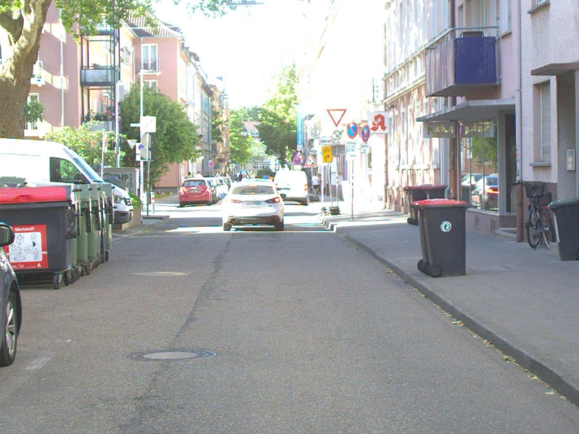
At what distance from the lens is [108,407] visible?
9.91m

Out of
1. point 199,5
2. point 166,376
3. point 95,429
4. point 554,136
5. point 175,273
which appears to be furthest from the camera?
point 199,5

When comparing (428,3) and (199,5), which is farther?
(199,5)

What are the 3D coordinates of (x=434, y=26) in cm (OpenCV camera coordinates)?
(440, -573, 4536)

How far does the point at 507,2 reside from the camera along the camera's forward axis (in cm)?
3162

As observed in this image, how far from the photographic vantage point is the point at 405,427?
9.29 metres

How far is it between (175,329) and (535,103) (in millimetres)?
14876

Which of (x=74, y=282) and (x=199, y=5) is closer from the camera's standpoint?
(x=74, y=282)

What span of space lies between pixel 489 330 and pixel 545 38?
13420mm

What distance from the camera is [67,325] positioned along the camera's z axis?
15252 millimetres

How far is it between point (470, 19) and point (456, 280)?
1818cm

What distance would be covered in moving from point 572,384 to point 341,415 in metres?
1.96

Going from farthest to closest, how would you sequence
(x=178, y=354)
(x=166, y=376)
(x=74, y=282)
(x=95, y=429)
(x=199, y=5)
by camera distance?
(x=199, y=5) > (x=74, y=282) > (x=178, y=354) > (x=166, y=376) > (x=95, y=429)

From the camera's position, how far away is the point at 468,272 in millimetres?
20852

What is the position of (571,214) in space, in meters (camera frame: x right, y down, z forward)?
(4.22, -0.04, 22.47)

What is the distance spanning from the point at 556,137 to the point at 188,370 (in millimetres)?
16580

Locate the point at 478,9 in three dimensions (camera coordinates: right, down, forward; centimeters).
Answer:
(449, -492, 3571)

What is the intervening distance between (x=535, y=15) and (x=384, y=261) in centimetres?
567

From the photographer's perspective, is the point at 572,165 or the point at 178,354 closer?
the point at 178,354

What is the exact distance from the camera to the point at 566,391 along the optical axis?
35.4 ft

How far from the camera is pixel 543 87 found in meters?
27.2

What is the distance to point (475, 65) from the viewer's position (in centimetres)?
3062

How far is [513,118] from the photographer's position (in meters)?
31.1
